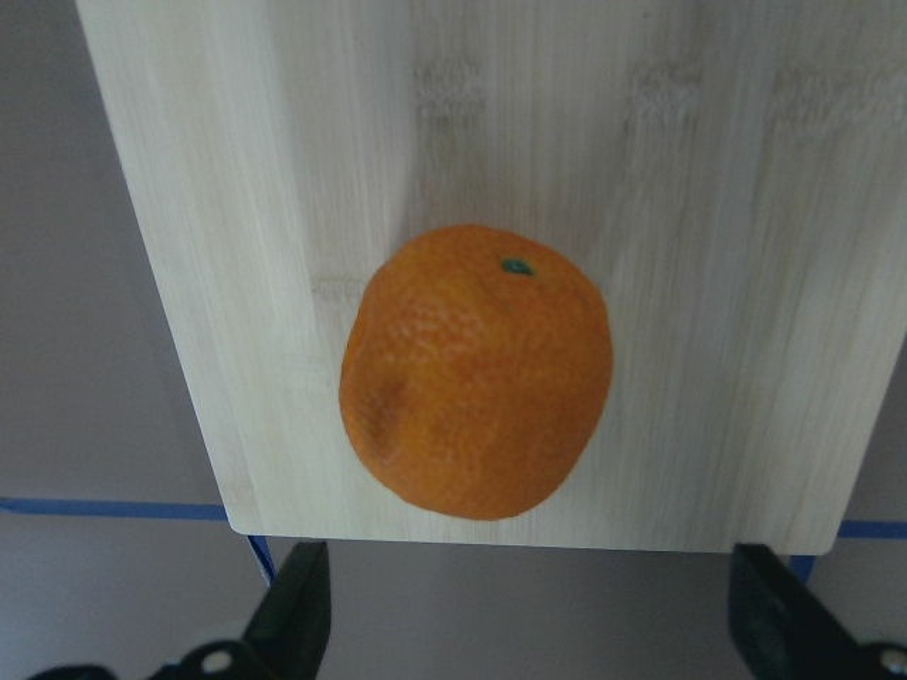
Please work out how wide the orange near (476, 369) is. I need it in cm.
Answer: 7.1 cm
